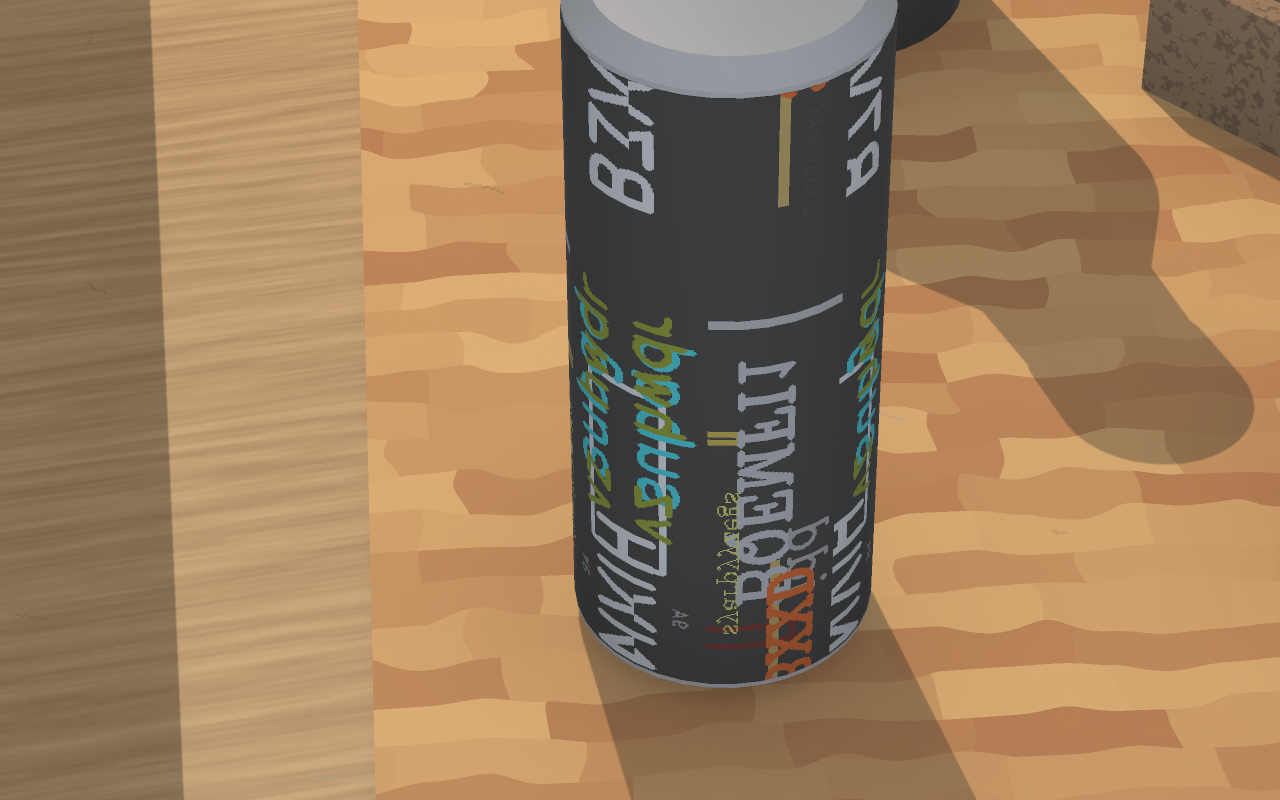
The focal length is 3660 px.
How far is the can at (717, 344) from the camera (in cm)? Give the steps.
Physical size ≈ 5.2 cm
Opposite edges: (568, 344), (881, 344)
Apparent size = 881 − 568 = 313 px
Distance = focal length × physical size / apparent size = 3660 × 5.2 / 313 = 60.8 cm
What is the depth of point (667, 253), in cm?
57.7
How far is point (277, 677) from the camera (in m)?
0.645
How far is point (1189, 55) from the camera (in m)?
0.765
